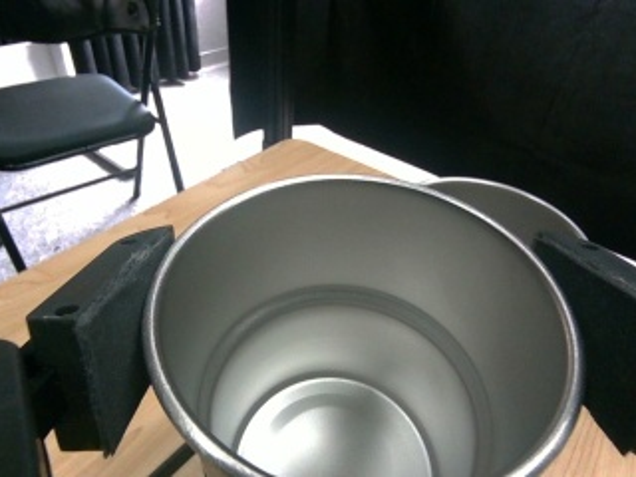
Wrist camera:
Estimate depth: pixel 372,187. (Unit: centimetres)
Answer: 9.4
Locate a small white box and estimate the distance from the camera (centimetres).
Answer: no small white box in this image
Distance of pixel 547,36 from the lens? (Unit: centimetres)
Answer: 102.1
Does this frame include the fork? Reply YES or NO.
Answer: NO
